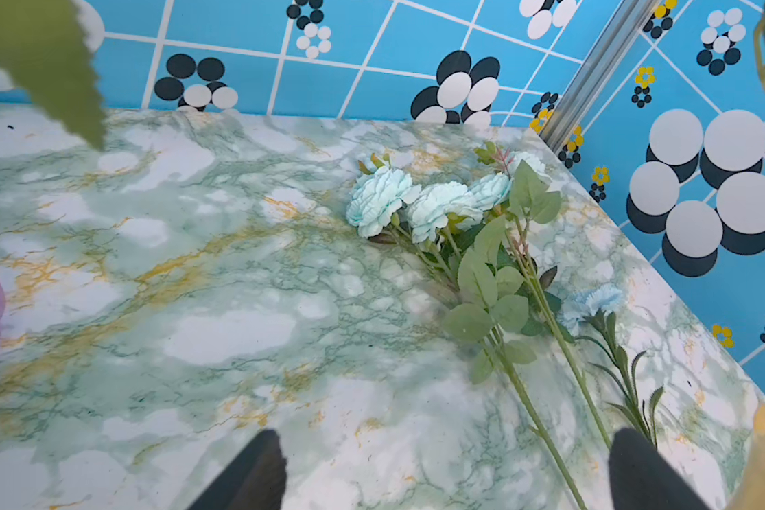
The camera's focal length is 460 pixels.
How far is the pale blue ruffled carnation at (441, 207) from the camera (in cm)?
45.3
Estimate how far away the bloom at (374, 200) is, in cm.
43.6
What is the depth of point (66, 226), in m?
0.332
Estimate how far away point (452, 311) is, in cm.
40.3
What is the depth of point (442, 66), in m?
0.614
